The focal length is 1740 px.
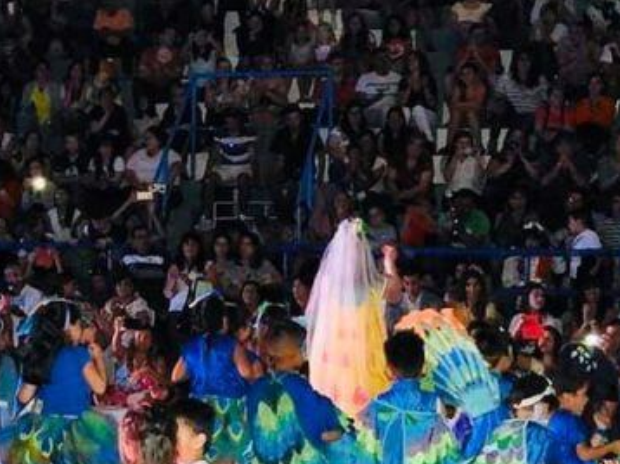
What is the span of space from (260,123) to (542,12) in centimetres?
281

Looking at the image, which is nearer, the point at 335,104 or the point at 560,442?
the point at 560,442

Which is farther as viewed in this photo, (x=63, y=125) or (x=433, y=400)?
(x=63, y=125)

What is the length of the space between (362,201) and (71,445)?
6509 millimetres

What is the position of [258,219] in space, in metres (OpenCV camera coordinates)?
(-0.43, -0.11, 14.72)

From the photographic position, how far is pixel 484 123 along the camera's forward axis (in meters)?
15.3

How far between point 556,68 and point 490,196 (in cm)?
206

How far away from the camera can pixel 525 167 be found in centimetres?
1433

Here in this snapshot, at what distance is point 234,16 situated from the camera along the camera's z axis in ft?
60.8

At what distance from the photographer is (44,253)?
550 inches

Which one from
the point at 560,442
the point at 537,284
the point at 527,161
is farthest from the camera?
the point at 527,161

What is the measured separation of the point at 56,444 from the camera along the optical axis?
797 cm

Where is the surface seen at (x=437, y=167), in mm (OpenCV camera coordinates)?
(1119, -570, 15530)

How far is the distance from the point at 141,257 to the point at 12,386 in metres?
3.58

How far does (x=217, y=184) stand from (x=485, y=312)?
444 cm

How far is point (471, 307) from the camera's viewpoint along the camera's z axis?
11277 millimetres

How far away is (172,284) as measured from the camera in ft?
44.9

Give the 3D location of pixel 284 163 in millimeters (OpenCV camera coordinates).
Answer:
(-220, -594, 15219)

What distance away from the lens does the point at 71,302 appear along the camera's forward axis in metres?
8.40

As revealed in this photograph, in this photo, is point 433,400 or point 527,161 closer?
point 433,400

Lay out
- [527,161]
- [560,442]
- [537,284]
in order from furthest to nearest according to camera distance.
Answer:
[527,161] > [537,284] > [560,442]

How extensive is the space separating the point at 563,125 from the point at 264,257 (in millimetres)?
2895

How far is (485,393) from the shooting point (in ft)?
24.2
